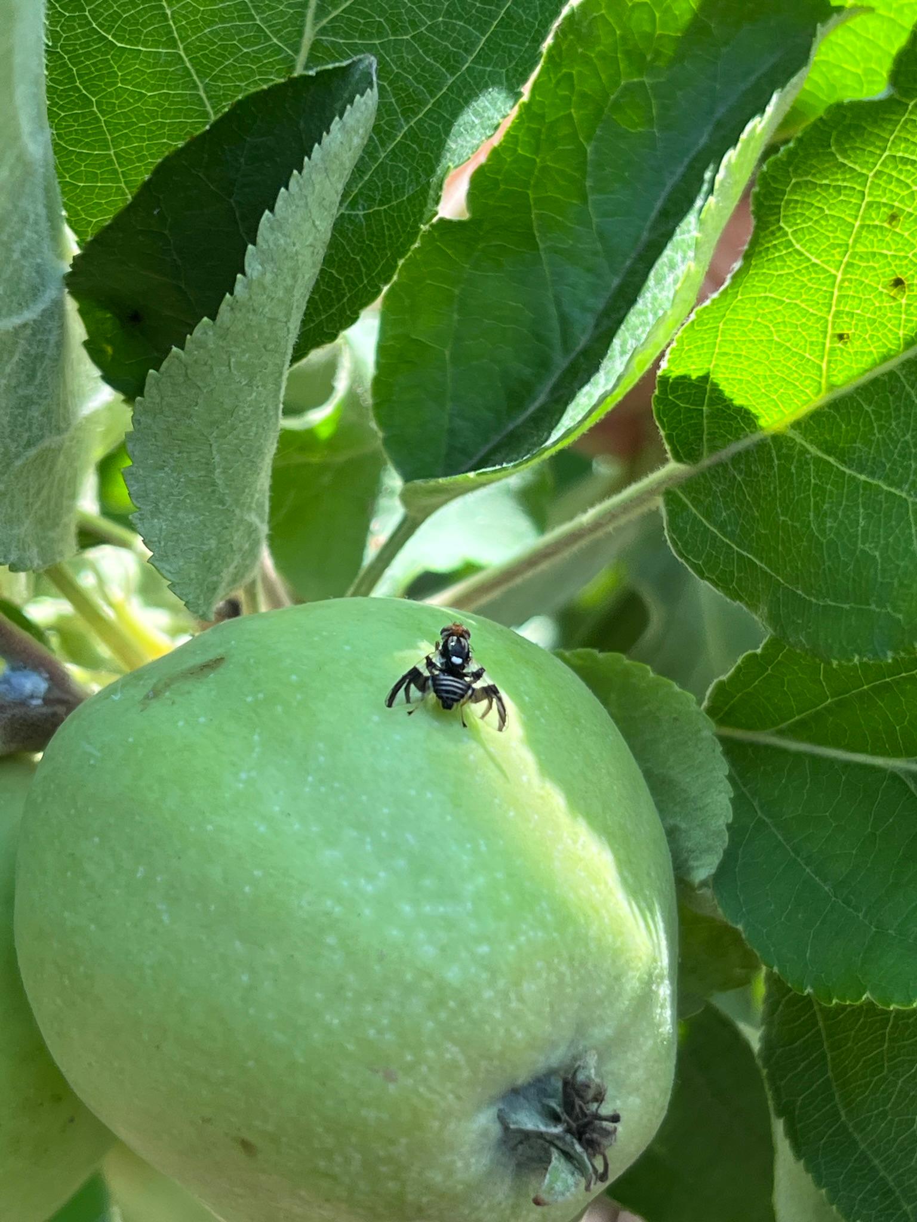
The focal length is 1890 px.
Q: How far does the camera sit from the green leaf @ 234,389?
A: roughly 10.3 centimetres
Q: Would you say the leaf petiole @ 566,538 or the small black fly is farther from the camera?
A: the leaf petiole
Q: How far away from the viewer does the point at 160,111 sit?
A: roughly 11.5 centimetres
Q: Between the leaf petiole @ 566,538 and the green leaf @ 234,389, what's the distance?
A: roughly 3.4 centimetres
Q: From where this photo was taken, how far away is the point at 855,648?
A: roughly 11.4 centimetres
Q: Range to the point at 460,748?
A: roughly 9.5 centimetres
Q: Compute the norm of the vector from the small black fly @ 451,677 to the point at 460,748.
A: roughly 0.4 centimetres
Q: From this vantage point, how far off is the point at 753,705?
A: roughly 12.7 centimetres
